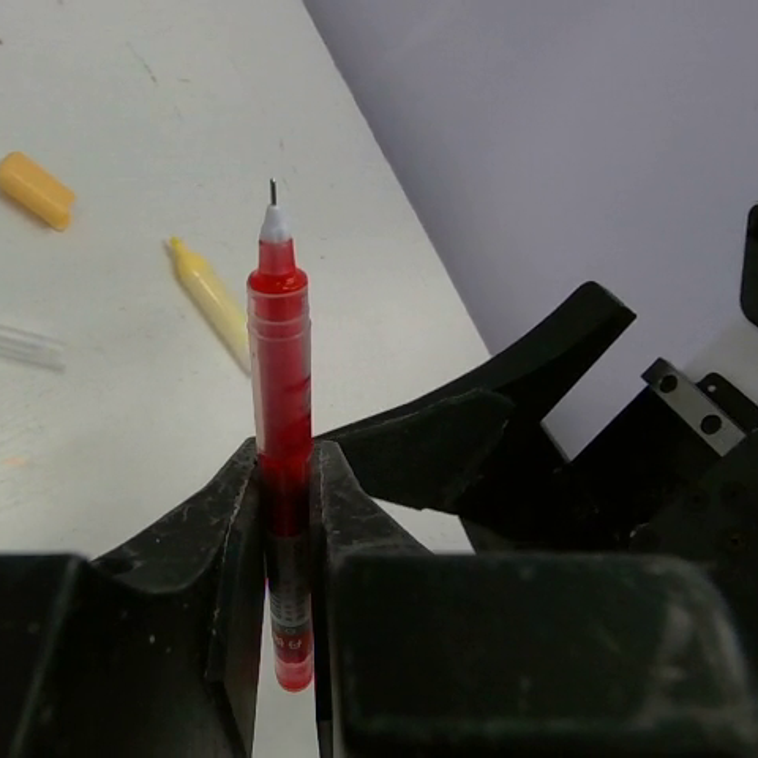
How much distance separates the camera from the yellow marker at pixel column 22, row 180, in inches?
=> About 12.9 inches from the camera.
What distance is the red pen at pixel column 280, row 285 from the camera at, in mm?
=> The depth is 91 millimeters.
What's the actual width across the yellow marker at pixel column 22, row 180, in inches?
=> Just about 0.9 inches.
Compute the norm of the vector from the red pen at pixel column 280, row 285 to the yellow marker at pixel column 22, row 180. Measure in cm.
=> It comes to 29.7 centimeters.
